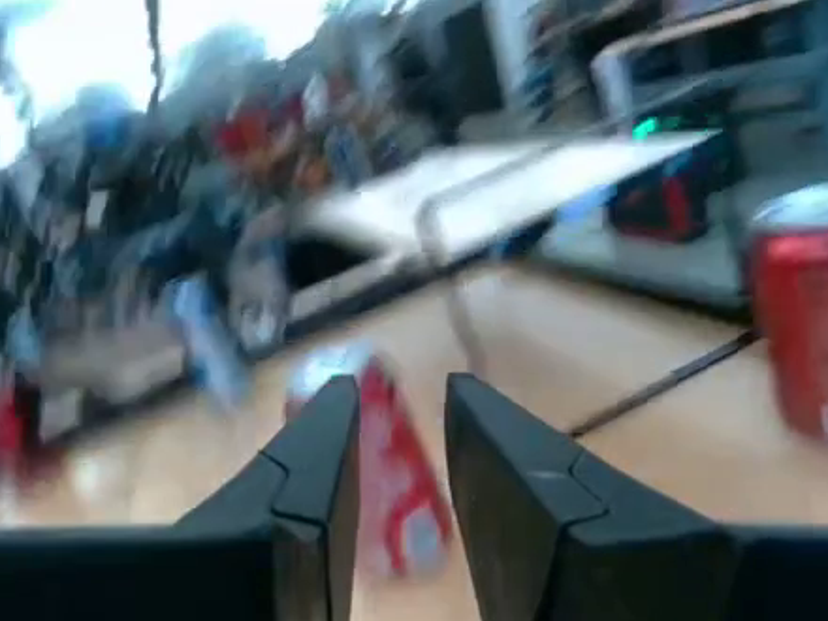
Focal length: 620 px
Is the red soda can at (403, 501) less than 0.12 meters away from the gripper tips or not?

No.

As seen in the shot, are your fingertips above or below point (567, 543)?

Above.

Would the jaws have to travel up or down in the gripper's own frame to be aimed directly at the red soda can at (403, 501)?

Down.

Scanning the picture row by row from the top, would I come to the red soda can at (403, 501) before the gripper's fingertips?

No.

